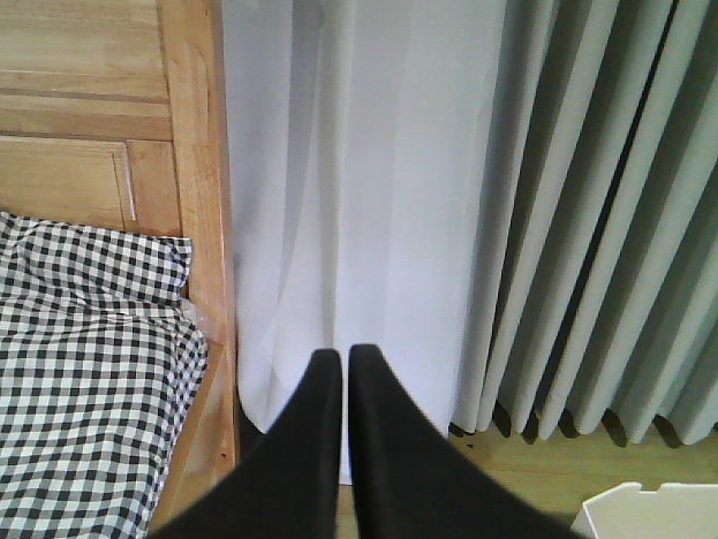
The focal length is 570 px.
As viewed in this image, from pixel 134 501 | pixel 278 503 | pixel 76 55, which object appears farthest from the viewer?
pixel 76 55

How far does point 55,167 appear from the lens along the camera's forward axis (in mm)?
792

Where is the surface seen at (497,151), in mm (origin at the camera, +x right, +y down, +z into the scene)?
(236, -202, 979)

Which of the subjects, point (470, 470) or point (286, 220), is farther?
point (286, 220)

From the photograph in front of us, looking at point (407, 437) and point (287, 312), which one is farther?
point (287, 312)

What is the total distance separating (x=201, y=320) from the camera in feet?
2.953

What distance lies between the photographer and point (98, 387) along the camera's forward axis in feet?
2.159

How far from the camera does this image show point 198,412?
809 mm

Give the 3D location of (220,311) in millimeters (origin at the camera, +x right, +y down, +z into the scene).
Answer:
(-221, 67, 912)

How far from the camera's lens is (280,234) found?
3.147 feet

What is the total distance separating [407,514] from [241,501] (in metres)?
0.019

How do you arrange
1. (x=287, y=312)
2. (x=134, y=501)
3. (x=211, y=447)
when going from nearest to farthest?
(x=134, y=501) → (x=211, y=447) → (x=287, y=312)

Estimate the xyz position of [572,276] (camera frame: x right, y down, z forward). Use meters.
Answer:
(0.407, 0.014, 1.112)

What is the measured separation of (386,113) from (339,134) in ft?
0.284

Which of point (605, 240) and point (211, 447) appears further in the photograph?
point (605, 240)

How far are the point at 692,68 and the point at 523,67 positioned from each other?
0.307 m

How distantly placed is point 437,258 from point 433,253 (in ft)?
0.033

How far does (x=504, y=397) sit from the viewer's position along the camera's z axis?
4.423ft

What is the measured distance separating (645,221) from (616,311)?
19.9cm

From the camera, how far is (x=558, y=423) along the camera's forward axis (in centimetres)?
141.2

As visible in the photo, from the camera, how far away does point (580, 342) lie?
1.188 metres

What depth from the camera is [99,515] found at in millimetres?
547

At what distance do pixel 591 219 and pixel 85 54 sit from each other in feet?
2.806
